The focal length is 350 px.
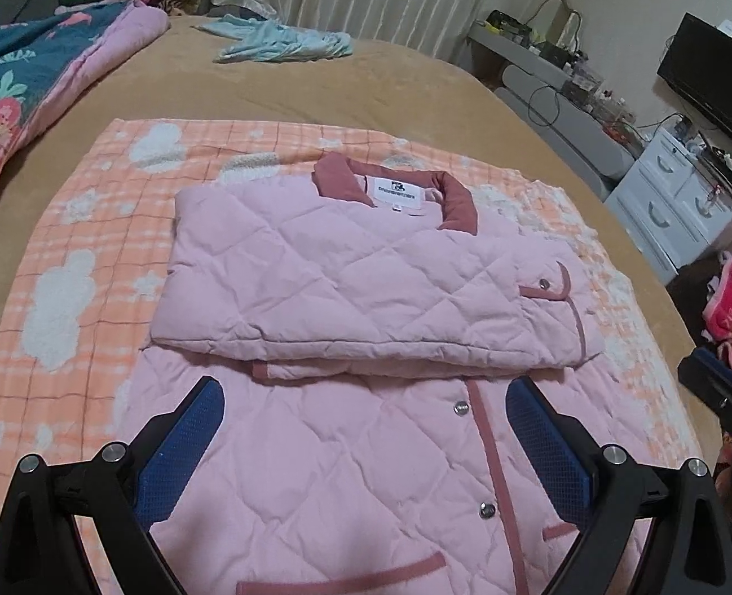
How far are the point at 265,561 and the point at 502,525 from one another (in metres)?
0.186

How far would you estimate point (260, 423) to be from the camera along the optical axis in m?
0.233

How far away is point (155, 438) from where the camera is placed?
0.233 ft

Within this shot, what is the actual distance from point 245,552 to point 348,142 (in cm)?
57.8

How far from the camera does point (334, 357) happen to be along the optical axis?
0.257 m

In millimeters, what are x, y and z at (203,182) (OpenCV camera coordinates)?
(-215, -150, 405)

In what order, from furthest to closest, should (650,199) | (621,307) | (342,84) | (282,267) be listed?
(650,199)
(342,84)
(621,307)
(282,267)

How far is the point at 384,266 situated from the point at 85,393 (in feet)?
0.953

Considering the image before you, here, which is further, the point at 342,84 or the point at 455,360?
the point at 342,84

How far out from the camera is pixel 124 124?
430mm

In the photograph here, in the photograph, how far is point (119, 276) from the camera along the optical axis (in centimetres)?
29.5

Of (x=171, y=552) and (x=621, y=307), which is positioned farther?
(x=621, y=307)

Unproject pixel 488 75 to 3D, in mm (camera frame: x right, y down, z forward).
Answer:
(1011, -1813, 2301)

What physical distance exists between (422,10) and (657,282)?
2473 mm

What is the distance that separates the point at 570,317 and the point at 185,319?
38.0 centimetres

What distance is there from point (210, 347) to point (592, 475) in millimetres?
245

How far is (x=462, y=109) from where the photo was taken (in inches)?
35.43

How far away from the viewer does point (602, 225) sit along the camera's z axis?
2.334ft

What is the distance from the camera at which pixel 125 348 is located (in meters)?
0.255

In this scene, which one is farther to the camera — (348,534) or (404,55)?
(404,55)

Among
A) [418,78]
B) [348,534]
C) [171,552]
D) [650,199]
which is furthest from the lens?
[650,199]

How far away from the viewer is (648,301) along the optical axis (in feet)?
1.894

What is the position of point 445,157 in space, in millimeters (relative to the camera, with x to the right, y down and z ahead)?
(151, -263, 604)
